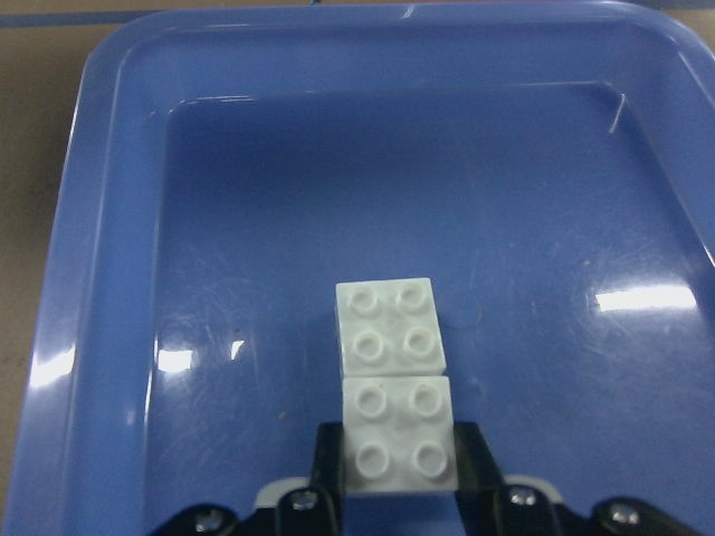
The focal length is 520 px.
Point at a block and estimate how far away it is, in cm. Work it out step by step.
Pixel: (388, 326)
Edge pixels: (340, 331), (438, 325)
Span in the image = √((438 - 340)² + (331 - 325)²) = 98 px
Actual span ≈ 3.1 cm
Depth = focal length × actual span / span in the image = 520 × 3.1 / 98 = 16.4 cm
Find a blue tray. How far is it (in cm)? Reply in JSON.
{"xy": [512, 153], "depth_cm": 23.1}
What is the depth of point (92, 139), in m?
0.187
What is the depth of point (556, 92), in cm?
25.3
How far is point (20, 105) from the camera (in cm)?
23.2
